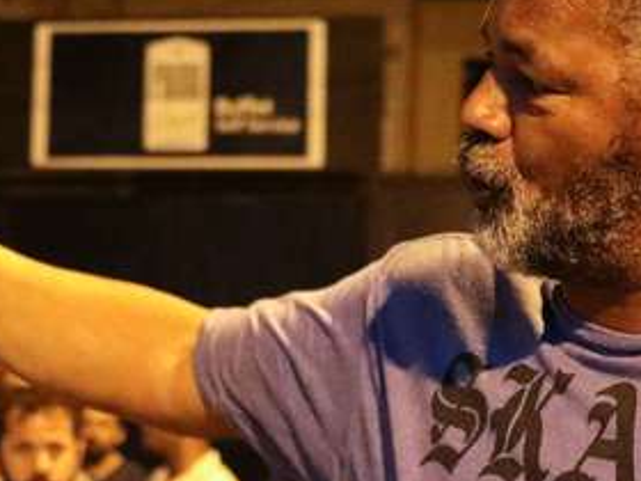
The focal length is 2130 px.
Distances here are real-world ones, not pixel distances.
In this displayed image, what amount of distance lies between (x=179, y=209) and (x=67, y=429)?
7516 mm

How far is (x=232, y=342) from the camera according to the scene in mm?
2784

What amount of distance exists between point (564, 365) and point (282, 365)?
40cm

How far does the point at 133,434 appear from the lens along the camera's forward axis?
1232 cm

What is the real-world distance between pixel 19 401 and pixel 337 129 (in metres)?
8.01

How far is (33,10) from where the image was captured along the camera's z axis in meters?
18.2

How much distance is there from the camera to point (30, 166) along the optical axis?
46.5ft

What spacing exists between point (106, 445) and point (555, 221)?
19.4 ft

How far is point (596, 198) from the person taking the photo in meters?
2.52

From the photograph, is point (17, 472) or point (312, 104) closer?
point (17, 472)

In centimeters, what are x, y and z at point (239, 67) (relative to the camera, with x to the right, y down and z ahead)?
(-54, -113, 1405)

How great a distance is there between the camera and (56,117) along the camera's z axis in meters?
14.2

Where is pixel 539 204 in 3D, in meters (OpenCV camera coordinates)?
(0.26, -0.04, 2.53)

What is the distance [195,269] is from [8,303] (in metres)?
10.4

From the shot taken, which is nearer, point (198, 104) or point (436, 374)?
point (436, 374)

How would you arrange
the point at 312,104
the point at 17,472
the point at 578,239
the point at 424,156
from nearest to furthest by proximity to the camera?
the point at 578,239, the point at 17,472, the point at 312,104, the point at 424,156

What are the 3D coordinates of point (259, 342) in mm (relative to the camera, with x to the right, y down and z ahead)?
(-79, 133, 2772)

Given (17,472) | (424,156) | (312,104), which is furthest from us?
(424,156)

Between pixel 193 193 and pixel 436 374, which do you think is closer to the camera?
pixel 436 374

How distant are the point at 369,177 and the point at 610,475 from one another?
11.0 m

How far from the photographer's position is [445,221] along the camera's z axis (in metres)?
13.0

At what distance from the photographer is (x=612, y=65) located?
2501 millimetres

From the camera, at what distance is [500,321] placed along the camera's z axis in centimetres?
266
